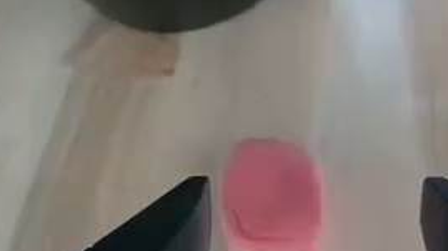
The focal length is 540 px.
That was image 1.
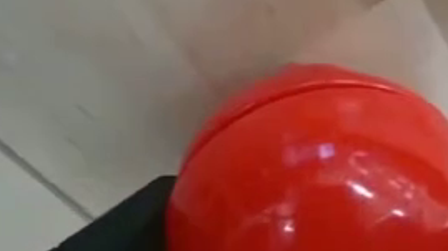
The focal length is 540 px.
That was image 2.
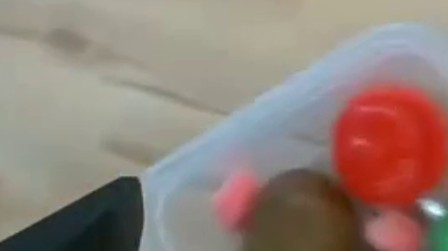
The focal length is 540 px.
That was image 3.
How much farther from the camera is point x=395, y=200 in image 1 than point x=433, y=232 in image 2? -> 65 mm
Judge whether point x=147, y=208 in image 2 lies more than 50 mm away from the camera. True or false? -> True
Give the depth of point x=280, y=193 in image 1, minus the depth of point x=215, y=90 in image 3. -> -183 mm
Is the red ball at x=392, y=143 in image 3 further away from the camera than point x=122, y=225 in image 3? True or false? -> True
